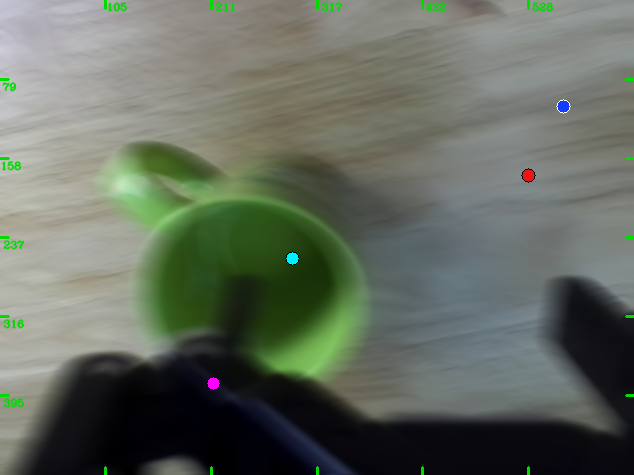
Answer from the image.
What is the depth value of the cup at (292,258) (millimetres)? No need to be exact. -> 305 millimetres.
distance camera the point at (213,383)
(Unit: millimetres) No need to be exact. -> 104 millimetres.
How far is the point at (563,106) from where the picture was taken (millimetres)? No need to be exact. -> 276 millimetres.
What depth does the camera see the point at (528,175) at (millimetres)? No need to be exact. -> 288 millimetres.
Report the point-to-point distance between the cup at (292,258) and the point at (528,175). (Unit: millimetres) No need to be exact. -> 132 millimetres.
